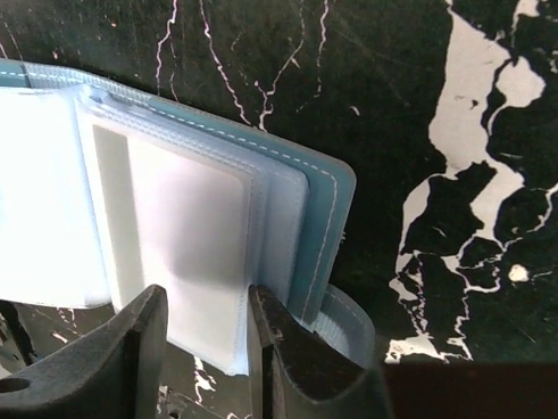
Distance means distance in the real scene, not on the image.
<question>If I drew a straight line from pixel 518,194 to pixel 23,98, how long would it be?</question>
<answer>Roughly 12.9 cm</answer>
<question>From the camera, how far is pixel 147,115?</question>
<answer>Roughly 13.8 cm</answer>
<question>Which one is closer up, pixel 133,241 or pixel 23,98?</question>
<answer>Pixel 23,98</answer>
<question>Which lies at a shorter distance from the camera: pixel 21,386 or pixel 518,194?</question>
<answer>Pixel 21,386</answer>
